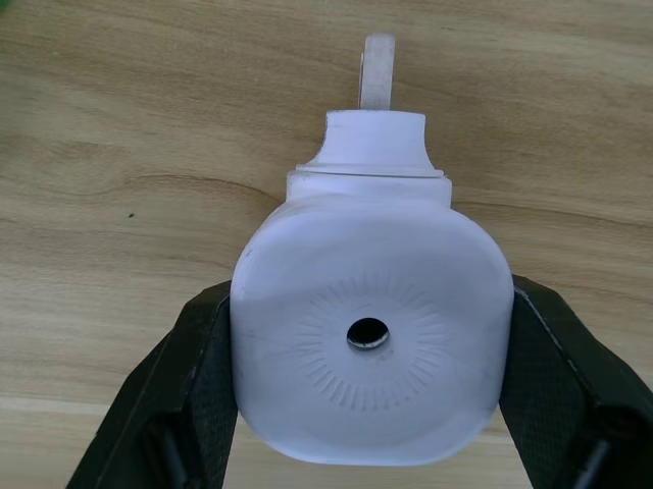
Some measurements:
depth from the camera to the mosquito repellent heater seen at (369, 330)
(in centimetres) Roughly 8.3 centimetres.
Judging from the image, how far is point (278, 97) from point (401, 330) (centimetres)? Roughly 6.8 centimetres.
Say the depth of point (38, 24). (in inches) Roughly 3.9 inches.
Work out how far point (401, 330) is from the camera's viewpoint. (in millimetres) Roughly 78 millimetres.
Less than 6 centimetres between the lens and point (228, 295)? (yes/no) No.
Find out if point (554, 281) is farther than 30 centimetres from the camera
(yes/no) No.
